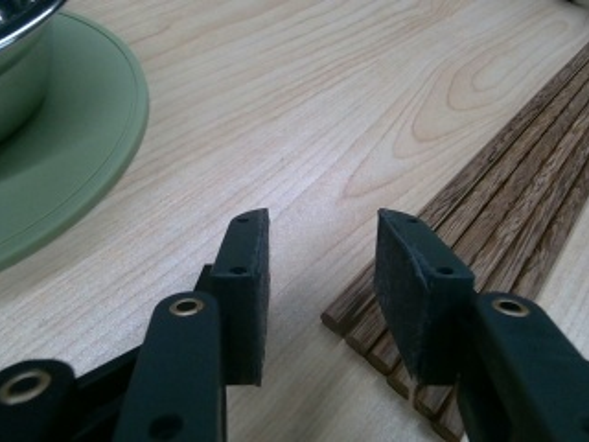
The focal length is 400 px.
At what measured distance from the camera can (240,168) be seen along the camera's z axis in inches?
5.77

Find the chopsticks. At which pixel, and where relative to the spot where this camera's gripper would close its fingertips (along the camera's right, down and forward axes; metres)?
(540, 155), offset (0.094, -0.034, 0.051)

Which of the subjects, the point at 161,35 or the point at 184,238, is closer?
the point at 184,238

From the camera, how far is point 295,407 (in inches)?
4.01

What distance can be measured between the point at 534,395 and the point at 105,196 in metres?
0.13

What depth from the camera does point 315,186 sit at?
146 millimetres

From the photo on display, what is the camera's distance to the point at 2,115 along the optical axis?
0.12 metres

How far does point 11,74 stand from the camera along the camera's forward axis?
0.376ft

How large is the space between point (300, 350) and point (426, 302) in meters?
0.05

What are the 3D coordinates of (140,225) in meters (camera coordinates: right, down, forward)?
(-0.050, 0.002, 0.128)

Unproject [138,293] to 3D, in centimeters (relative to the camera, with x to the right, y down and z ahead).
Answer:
(-4.5, 2.1, 11.5)

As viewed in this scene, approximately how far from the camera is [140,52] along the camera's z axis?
18.1 centimetres

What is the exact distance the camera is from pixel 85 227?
0.12 meters

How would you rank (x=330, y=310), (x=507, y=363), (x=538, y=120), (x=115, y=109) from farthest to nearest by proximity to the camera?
1. (x=538, y=120)
2. (x=115, y=109)
3. (x=330, y=310)
4. (x=507, y=363)

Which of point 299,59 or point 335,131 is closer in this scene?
point 335,131

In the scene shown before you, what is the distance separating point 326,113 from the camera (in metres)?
0.17

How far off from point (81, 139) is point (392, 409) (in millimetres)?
134

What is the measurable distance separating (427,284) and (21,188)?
0.416ft
